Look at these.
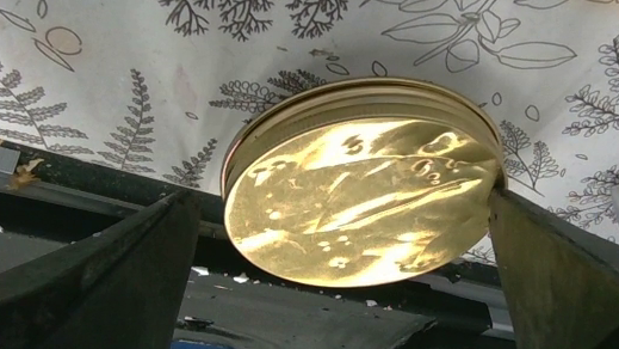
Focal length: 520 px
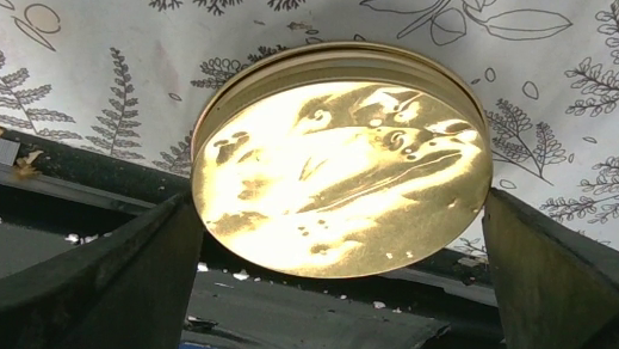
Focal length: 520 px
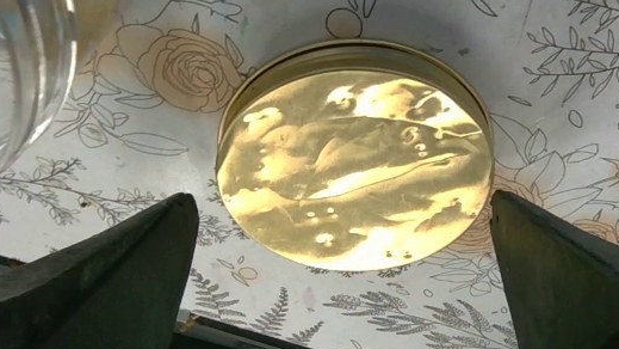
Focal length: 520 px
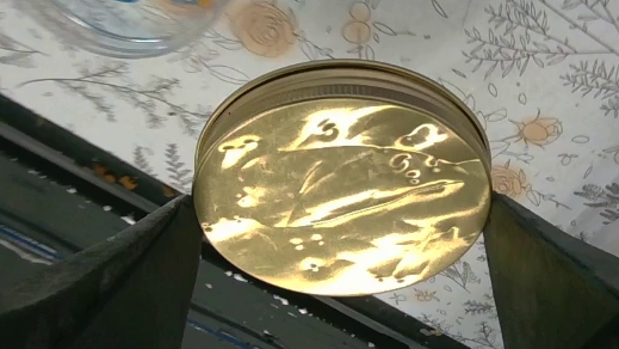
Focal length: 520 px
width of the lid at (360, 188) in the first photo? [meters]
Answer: 0.074
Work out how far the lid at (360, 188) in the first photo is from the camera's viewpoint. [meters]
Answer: 0.136
